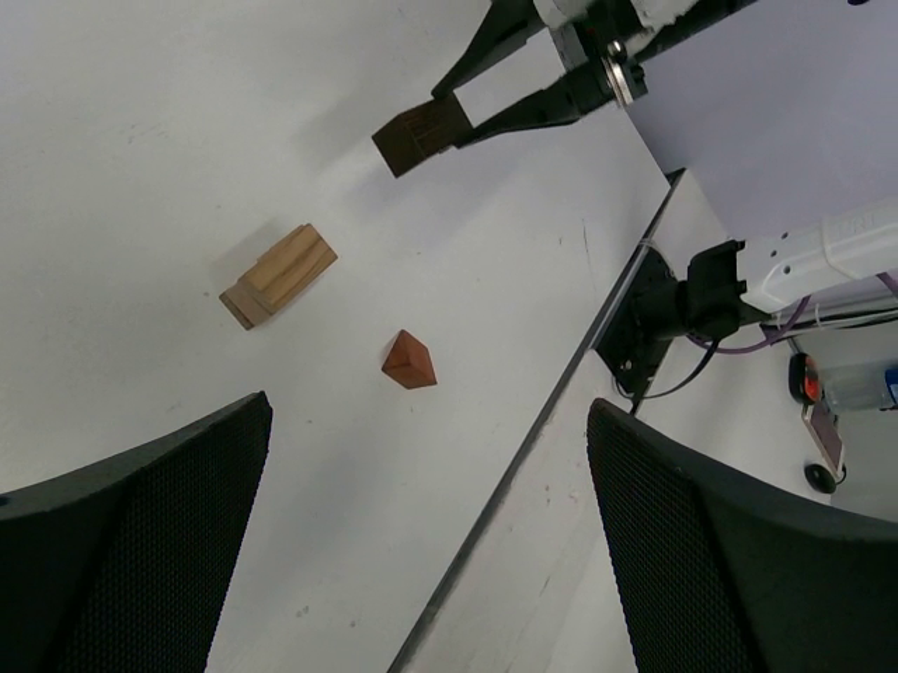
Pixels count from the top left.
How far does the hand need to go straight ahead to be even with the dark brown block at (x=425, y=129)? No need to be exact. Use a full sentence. Counting only the direction the gripper points, the dark brown block at (x=425, y=129) is ahead of the jaw tips by 0.22 meters.
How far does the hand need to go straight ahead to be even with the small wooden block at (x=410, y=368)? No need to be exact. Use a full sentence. Counting only the direction the gripper points, the small wooden block at (x=410, y=368) is ahead of the jaw tips by 0.17 meters.
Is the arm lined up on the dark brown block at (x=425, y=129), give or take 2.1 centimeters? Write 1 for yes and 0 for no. 0
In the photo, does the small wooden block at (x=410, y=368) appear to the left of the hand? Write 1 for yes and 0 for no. 1
